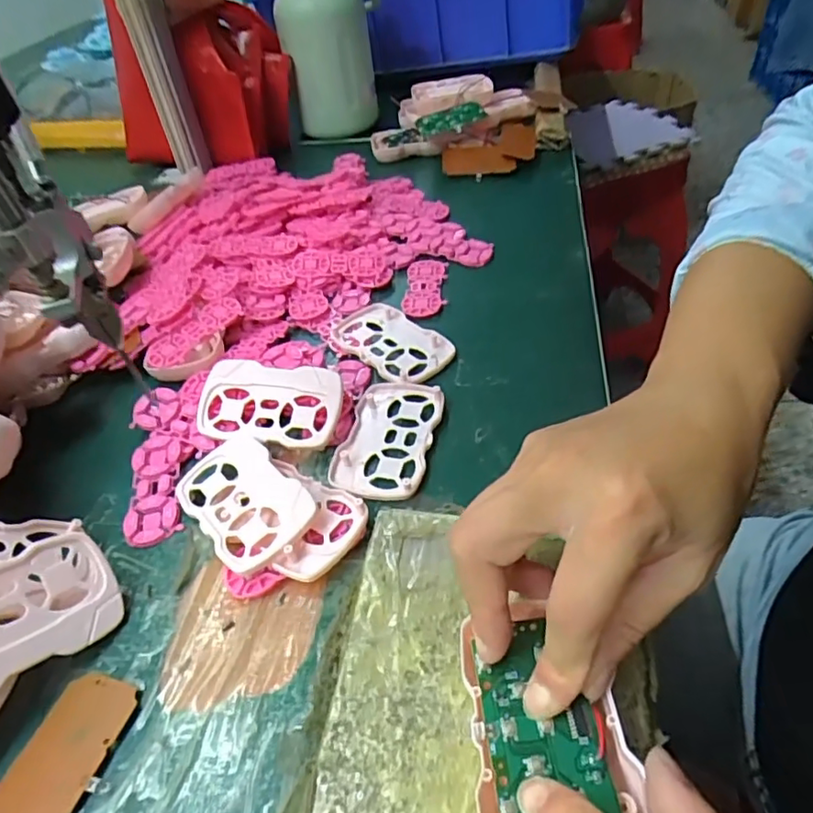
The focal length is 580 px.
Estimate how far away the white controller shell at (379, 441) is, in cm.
35.2
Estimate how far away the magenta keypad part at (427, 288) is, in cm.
45.8
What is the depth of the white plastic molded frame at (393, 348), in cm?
41.0
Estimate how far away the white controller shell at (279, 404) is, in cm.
36.4
